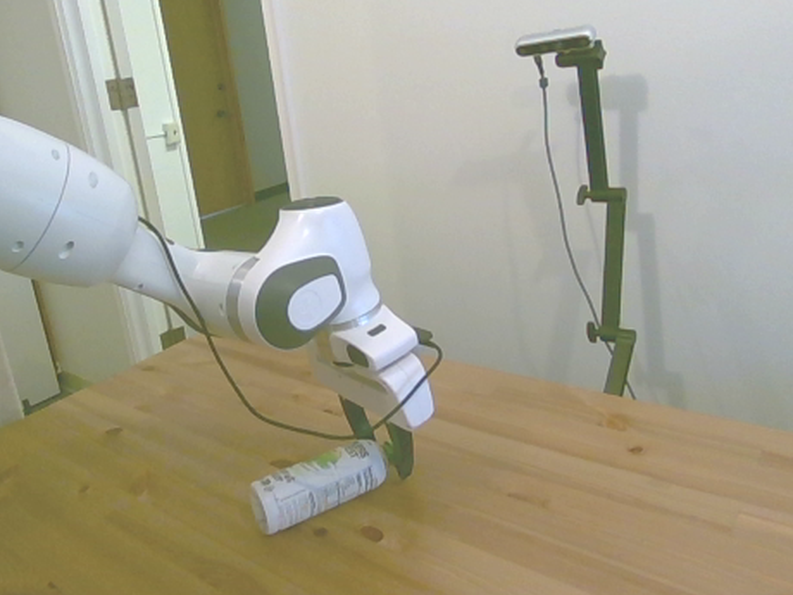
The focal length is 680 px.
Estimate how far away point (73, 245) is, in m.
0.501
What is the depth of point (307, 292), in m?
0.659
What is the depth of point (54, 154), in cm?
49.6
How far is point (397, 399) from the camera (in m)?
0.706
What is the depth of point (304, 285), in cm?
65.6
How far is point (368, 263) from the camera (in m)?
0.736
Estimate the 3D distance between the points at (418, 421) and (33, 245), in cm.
42.2
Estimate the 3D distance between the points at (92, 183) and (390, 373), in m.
0.358
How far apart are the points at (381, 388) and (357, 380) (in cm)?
4.3
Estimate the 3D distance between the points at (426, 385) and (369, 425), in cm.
16.7
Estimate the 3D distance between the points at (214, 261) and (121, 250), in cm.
19.2
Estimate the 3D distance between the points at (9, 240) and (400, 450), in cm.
48.5
